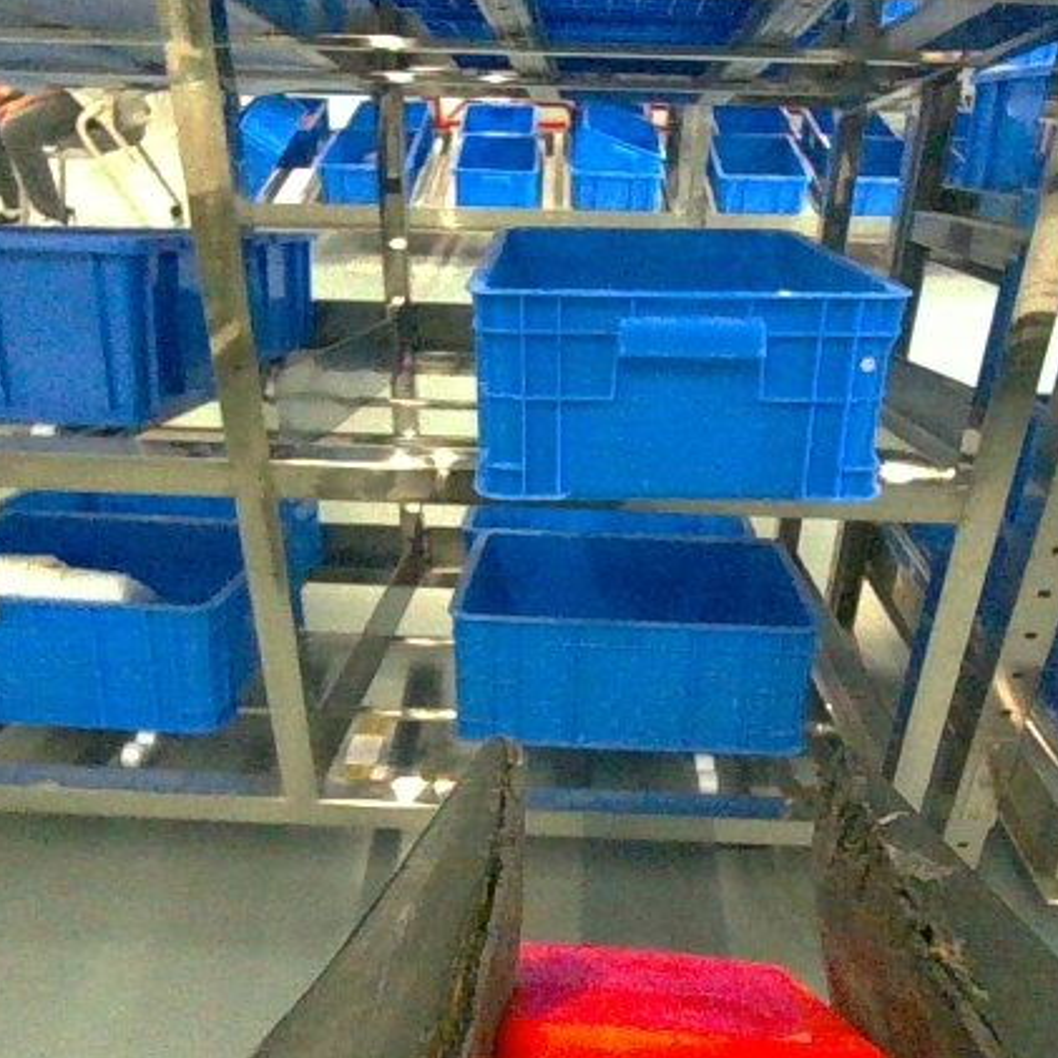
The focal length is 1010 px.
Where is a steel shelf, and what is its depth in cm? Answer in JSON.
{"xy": [232, 388], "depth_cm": 85.8}
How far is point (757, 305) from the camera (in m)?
0.720
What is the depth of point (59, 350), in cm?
91.8
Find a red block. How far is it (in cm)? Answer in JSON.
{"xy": [677, 1056], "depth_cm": 7.7}
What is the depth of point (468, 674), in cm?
116.2
